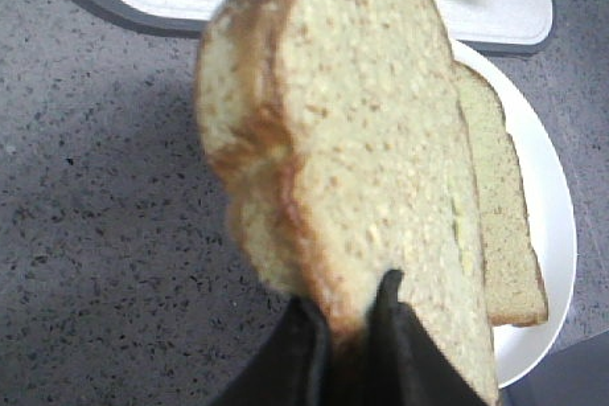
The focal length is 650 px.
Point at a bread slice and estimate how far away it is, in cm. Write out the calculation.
Pixel: (515, 291)
Endpoints: (486, 81), (520, 325)
Size in pixels = √((520 - 486)² + (325 - 81)²) = 246 px
True size ≈ 13.0 cm
Distance = focal length · true size / size in pixels = 650 · 13.0 / 246 = 34.3 cm
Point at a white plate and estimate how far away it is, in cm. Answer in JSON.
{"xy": [521, 348], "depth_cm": 33.2}
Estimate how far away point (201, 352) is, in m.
0.251
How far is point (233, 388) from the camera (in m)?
0.083
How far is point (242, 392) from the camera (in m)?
0.080
